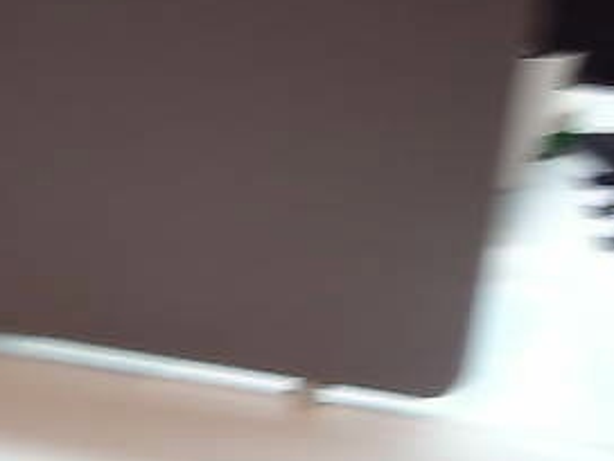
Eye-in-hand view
Of the pair point 82,383 and point 136,5, the one farther out is point 82,383.
Of point 276,317 and point 486,89, the more distant from the viewpoint is point 276,317.
The depth at point 486,416 is 718 millimetres.
Along the camera's viewing axis, point 172,236 is 641 millimetres out.
Along the camera's viewing axis, point 129,57 is 585 millimetres out.
Point 82,383 and point 129,57 sit about 243 millimetres from each other.
